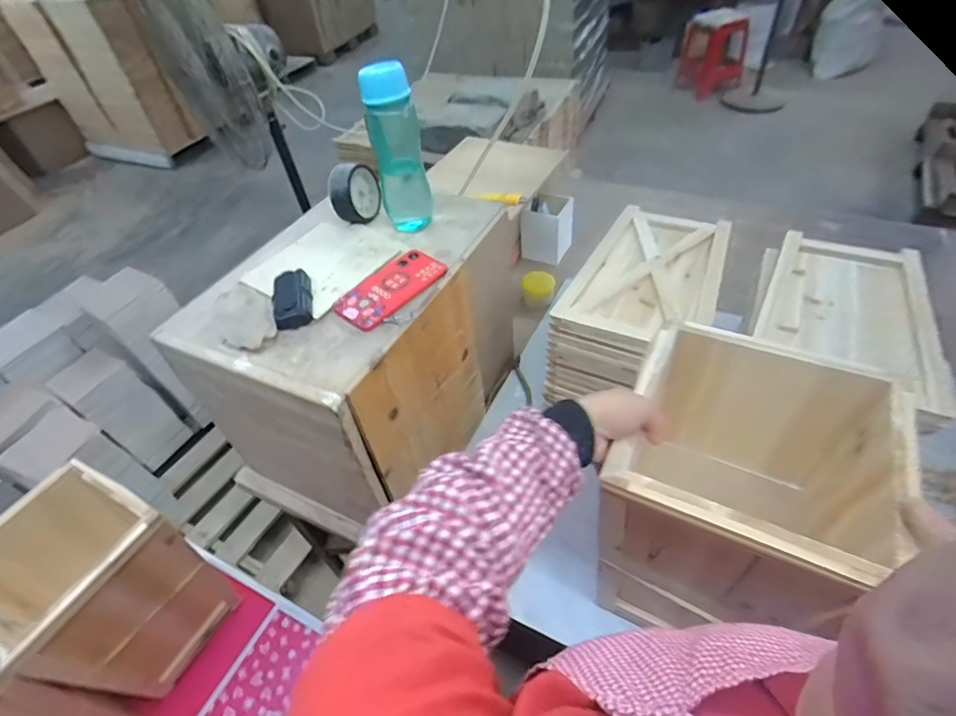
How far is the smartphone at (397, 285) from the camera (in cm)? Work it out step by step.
Edges: (347, 321), (432, 256)
Real span parallel to the image plane ≈ 15.2 cm
Span in the image = √((432 - 347)² + (321 - 256)²) = 107 px
Focal length ≈ 490 px
Depth = focal length × real span / span in the image = 490 × 15.2 / 107 = 69.6 cm
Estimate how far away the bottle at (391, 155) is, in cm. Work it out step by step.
Edges: (381, 61), (415, 232)
Real span parallel to the image plane ≈ 26.7 cm
Span in the image = √((415 - 381)² + (232 - 61)²) = 174 px
Depth = focal length × real span / span in the image = 490 × 26.7 / 174 = 75.2 cm
